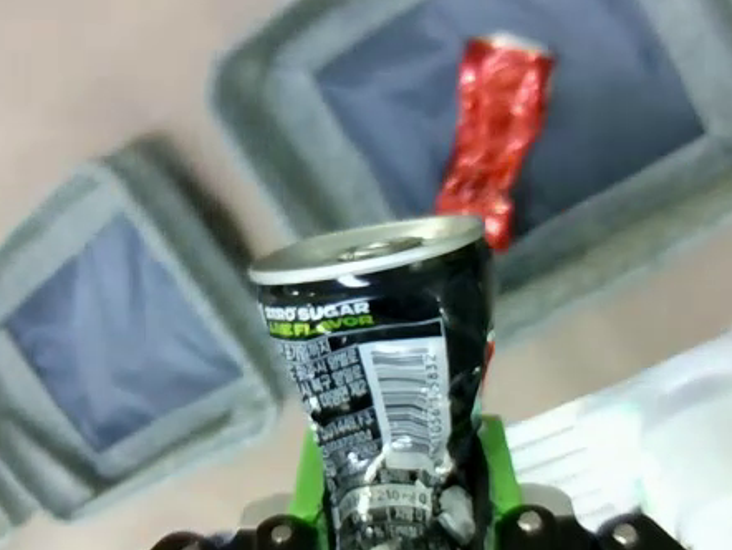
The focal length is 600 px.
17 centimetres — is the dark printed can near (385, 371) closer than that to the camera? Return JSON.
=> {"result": true}
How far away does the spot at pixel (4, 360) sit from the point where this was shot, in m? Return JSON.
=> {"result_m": 0.501}
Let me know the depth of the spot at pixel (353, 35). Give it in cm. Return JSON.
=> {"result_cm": 36.2}
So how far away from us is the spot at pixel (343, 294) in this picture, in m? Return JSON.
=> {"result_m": 0.106}
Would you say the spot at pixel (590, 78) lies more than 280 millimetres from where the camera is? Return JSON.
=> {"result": true}
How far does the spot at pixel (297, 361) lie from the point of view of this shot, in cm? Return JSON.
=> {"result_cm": 11.3}
